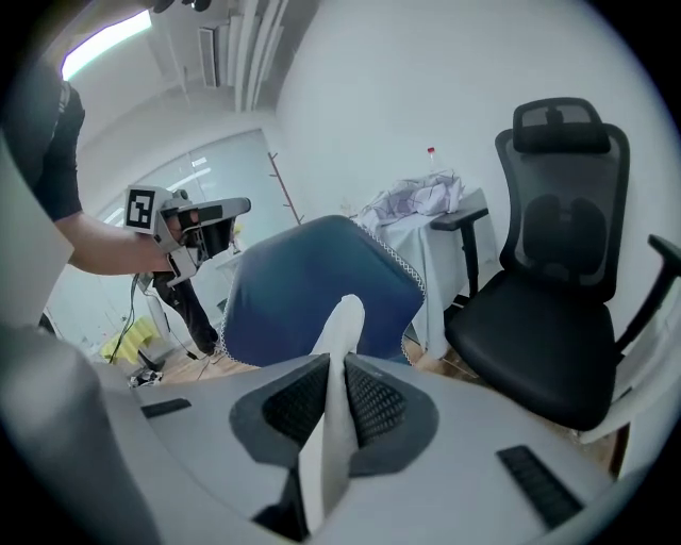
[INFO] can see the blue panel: Yes
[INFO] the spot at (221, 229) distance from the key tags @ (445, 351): No key tags visible
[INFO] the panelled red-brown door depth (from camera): No panelled red-brown door visible
